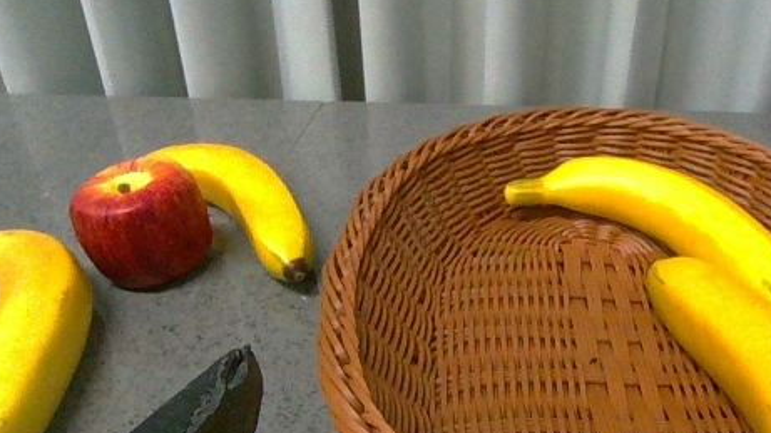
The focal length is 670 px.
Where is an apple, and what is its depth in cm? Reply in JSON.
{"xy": [141, 213], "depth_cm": 34.8}
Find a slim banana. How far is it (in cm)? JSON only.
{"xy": [679, 211], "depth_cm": 36.2}
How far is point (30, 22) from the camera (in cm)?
62.2
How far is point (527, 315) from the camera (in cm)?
33.7
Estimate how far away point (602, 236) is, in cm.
39.8
